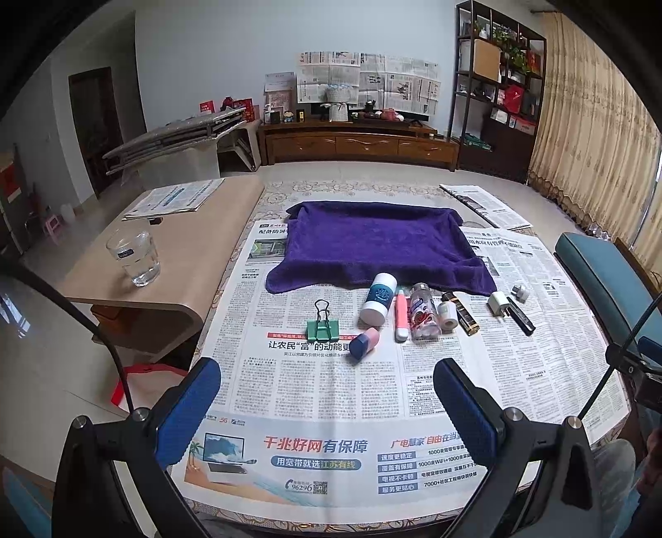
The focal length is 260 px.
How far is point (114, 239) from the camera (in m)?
0.286
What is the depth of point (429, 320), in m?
0.311
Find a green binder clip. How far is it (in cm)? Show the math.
Pixel: (320, 329)
Opposite edges: (308, 320), (337, 320)
Apparent size = 337 − 308 = 29 px
Physical size ≈ 3.8 cm
Distance from the camera = focal length × physical size ÷ apparent size = 260 × 3.8 ÷ 29 = 34.1 cm
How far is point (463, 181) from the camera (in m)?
1.897
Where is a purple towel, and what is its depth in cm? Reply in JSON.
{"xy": [341, 243], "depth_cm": 47.5}
